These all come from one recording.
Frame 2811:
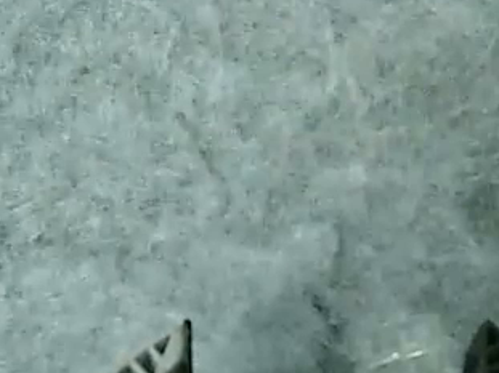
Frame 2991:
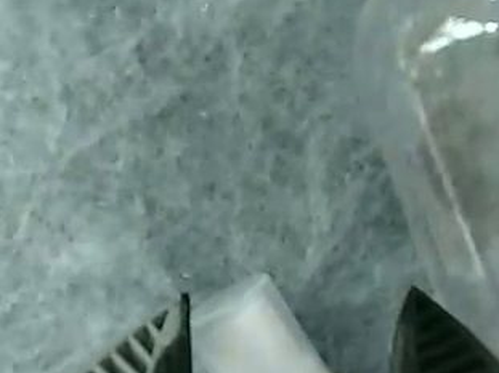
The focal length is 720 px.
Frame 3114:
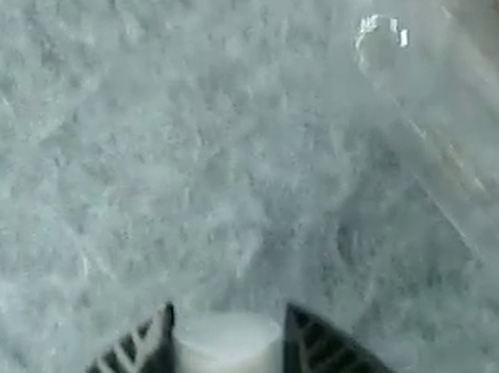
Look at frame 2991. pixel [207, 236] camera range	12.7 cm.
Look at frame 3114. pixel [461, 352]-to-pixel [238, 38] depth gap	3.5 cm.
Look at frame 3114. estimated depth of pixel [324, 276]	20.6 cm.
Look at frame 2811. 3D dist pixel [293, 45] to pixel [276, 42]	0.4 cm.
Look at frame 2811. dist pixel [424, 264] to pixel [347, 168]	2.6 cm.
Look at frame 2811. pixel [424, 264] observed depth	14.7 cm.
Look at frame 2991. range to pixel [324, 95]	12.3 cm.
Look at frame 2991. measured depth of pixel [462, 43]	11.8 cm.
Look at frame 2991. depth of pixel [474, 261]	12.5 cm.
